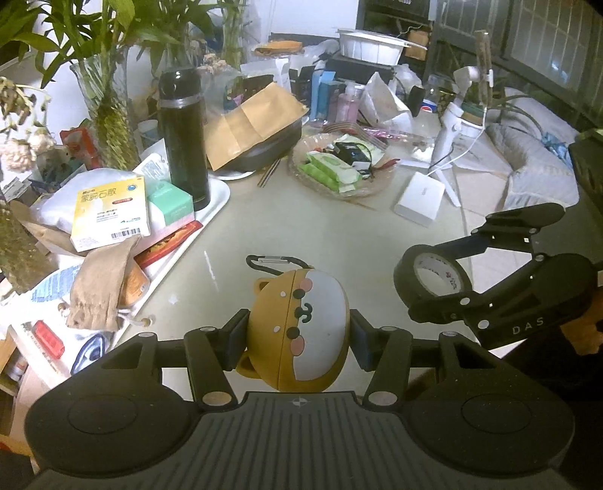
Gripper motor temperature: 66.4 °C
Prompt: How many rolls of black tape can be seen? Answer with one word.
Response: One

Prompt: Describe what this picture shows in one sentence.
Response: A black gripper holds a yellow and white animal-face case over a cluttered table, while another black gripper on the right holds a roll of black tape.

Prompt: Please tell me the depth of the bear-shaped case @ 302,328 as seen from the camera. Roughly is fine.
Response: Approximately 11 cm

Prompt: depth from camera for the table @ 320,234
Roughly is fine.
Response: Approximately 45 cm

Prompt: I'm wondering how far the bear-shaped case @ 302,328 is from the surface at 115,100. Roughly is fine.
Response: Approximately 46 cm

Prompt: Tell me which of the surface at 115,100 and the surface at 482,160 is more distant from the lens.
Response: The surface at 482,160

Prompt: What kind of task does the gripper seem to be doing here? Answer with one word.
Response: Grasping

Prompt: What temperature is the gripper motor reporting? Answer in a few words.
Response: 66.4 °C

